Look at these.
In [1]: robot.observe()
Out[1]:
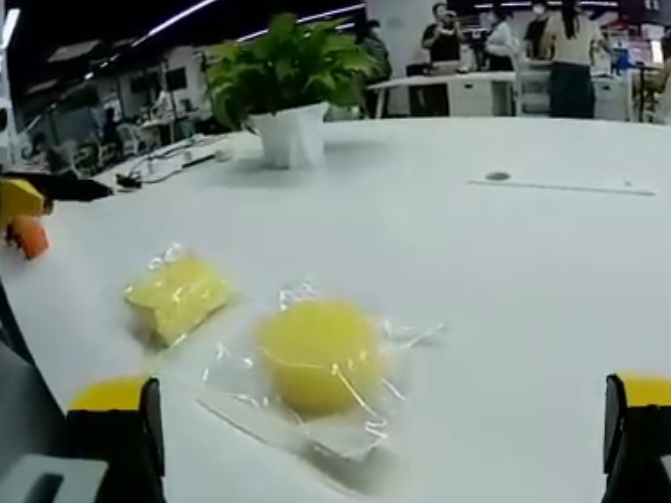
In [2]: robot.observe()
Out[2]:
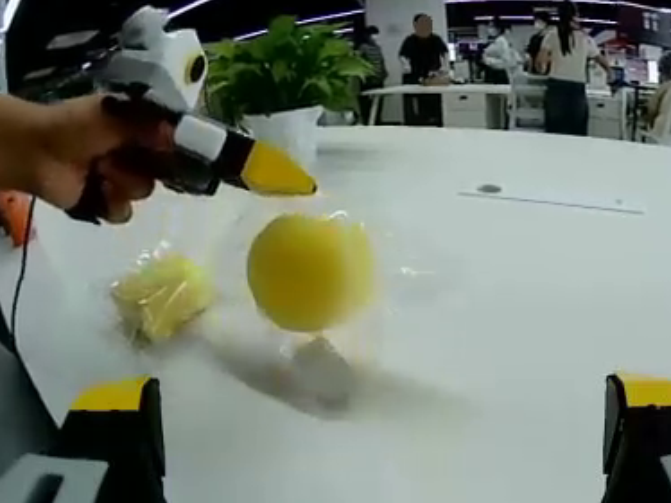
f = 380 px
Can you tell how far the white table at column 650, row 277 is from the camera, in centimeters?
27.7cm.
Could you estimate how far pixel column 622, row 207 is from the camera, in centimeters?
42.8cm.
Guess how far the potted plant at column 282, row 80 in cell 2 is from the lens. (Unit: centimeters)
67.9cm.
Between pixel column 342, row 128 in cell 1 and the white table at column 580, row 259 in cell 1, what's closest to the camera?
The white table at column 580, row 259 in cell 1.
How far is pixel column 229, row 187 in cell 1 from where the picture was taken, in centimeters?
78.6cm.
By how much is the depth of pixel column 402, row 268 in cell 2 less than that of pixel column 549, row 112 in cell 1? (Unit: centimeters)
200.5cm.
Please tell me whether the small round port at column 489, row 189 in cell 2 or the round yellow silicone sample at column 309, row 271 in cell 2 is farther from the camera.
The small round port.
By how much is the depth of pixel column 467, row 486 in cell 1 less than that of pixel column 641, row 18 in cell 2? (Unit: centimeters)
172.6cm.
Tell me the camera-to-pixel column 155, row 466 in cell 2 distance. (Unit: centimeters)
7.4cm.
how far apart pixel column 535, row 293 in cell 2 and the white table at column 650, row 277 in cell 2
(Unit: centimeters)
13.2cm.
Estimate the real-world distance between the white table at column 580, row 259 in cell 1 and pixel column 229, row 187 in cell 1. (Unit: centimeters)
68.2cm.
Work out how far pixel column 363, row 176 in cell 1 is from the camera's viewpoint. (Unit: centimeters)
66.8cm.
